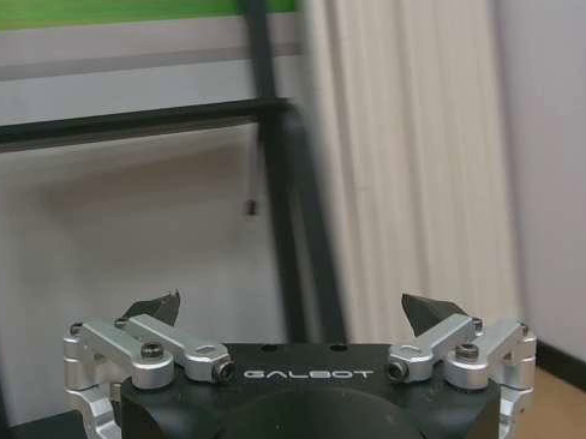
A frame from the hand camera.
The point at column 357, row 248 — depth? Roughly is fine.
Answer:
87cm.
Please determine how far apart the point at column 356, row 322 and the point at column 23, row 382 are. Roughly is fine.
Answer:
63cm.
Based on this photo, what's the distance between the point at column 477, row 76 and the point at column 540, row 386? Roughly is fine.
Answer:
61cm.
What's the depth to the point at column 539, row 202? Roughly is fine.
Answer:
91cm.
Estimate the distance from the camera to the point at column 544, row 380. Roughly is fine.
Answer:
95cm.
